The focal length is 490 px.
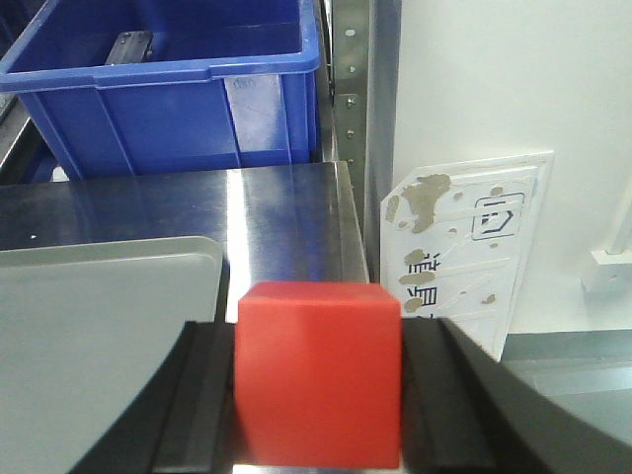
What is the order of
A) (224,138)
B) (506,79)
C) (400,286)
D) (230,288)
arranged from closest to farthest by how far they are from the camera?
(230,288), (224,138), (506,79), (400,286)

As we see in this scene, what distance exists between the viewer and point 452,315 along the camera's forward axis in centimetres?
110.6

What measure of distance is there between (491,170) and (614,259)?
405 mm

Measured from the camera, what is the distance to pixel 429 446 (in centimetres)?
7.8

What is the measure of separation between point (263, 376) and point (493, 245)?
3.122 ft

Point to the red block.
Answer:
[318, 370]

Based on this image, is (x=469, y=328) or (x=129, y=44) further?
(x=469, y=328)

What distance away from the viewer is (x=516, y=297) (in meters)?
1.116

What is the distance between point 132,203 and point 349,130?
298 mm

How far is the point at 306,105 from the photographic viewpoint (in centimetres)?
56.5

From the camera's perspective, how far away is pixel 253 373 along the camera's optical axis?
9.5 centimetres

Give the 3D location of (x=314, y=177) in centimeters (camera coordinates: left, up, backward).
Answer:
(0.3, 5.0, -58.6)

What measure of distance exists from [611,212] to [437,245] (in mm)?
328

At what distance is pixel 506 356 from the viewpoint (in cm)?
131.3

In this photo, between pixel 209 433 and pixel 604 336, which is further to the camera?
pixel 604 336

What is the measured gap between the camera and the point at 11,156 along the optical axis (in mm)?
684

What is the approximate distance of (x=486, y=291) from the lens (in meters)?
1.065

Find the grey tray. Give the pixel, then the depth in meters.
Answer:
(90, 327), 0.430 meters

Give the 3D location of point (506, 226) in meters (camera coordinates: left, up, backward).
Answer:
(-0.364, -0.015, -0.948)
